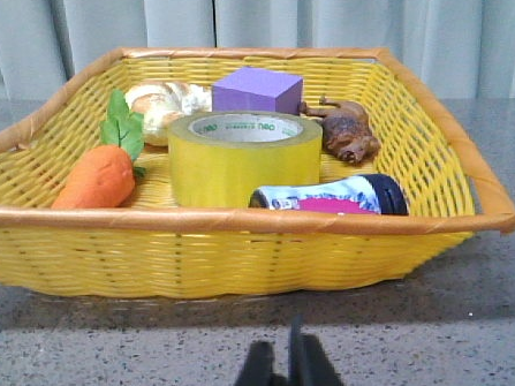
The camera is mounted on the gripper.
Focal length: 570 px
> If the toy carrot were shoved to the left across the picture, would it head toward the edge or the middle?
the edge
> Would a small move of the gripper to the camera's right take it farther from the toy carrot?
yes
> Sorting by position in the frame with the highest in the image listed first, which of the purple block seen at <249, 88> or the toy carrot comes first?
the purple block
